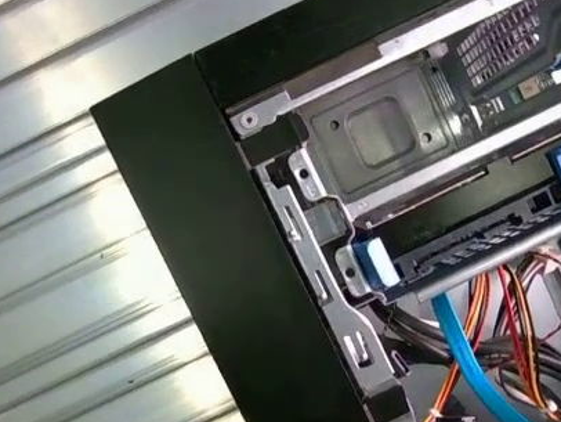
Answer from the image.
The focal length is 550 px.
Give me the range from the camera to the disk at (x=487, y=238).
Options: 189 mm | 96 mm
189 mm
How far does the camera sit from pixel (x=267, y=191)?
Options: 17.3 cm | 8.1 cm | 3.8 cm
17.3 cm
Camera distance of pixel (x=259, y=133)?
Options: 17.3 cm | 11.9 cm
17.3 cm
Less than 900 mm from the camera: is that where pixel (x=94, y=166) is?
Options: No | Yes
Yes
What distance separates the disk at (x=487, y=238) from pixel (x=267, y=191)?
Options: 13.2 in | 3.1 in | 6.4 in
3.1 in
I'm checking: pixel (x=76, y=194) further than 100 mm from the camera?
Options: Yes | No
Yes
